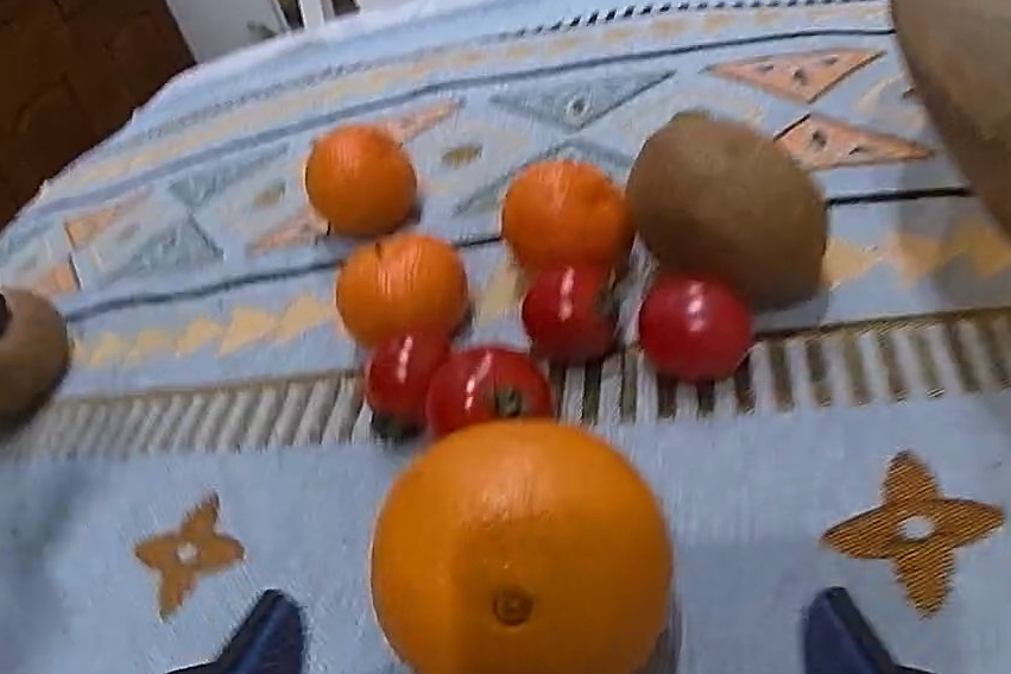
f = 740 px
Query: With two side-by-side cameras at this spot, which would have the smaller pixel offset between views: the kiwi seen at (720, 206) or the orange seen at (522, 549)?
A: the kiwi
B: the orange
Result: A
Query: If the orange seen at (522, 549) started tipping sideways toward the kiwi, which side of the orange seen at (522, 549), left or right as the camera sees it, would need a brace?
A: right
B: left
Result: A
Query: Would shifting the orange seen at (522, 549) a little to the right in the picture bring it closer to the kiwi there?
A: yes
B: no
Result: A
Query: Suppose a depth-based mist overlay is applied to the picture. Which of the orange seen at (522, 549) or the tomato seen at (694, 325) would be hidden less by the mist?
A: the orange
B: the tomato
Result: A
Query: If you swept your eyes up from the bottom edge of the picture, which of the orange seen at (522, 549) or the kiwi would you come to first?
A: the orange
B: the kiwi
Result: A
